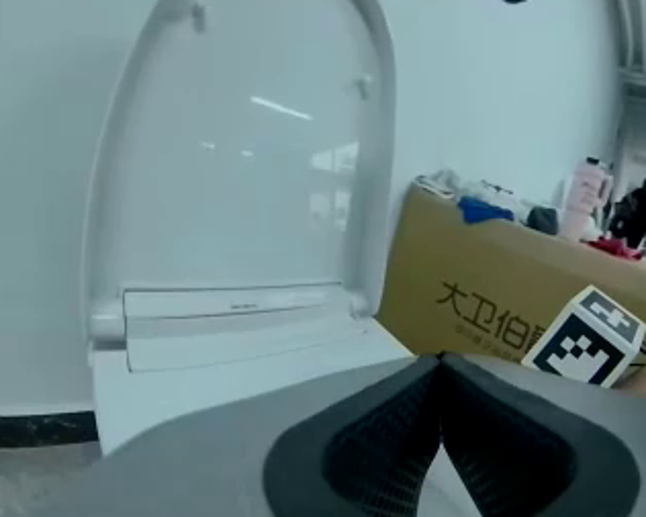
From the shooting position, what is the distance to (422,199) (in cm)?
78.9

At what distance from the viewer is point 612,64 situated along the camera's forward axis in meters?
1.58

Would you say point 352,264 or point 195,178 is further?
point 352,264

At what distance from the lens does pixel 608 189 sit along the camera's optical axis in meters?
0.65

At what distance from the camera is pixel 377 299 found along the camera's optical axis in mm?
498

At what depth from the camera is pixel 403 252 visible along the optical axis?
0.85m

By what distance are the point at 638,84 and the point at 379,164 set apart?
396.0 cm

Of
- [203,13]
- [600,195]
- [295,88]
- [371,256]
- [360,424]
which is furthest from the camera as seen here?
[600,195]

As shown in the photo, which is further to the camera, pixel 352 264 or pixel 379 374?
pixel 352 264

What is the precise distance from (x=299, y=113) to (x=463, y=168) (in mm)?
749

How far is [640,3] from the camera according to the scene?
3.117 feet

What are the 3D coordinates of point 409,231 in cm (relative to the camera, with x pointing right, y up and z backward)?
(23.5, 7.0, -82.8)

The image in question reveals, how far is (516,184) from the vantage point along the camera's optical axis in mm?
1211

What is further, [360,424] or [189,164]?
[189,164]

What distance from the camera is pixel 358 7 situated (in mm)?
384

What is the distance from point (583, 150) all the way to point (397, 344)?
96.96 inches

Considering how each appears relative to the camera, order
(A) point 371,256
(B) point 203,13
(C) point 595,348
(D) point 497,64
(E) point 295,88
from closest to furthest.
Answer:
(C) point 595,348
(B) point 203,13
(E) point 295,88
(A) point 371,256
(D) point 497,64

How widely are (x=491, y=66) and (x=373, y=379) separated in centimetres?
113.2

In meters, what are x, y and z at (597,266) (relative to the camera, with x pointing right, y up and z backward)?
(0.514, -0.037, -0.443)

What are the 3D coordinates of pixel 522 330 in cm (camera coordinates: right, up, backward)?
(41.5, -17.2, -57.7)

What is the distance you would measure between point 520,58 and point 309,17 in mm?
1033

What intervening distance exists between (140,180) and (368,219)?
0.31 metres

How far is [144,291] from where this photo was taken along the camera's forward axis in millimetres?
365
